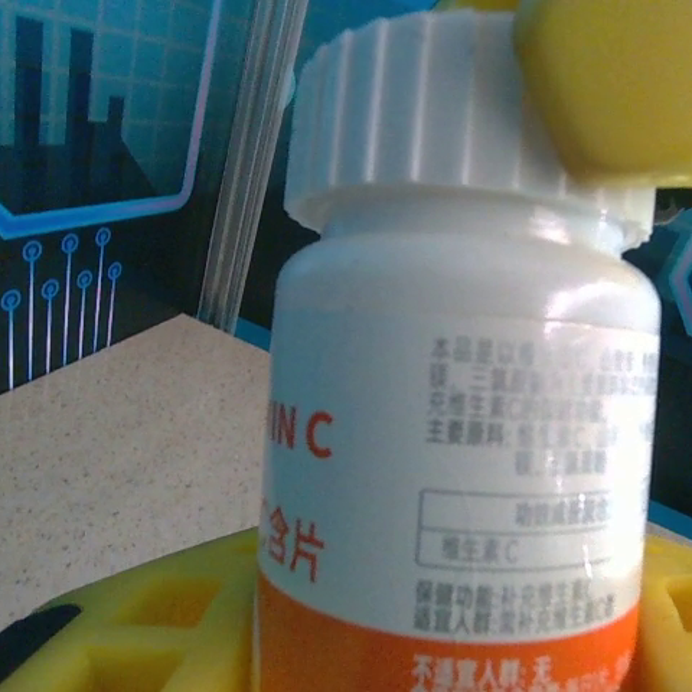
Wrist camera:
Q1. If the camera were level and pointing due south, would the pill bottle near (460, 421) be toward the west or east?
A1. West.

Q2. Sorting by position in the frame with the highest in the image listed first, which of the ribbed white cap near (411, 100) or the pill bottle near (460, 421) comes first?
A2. The ribbed white cap.

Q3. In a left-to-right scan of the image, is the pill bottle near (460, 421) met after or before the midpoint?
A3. After.

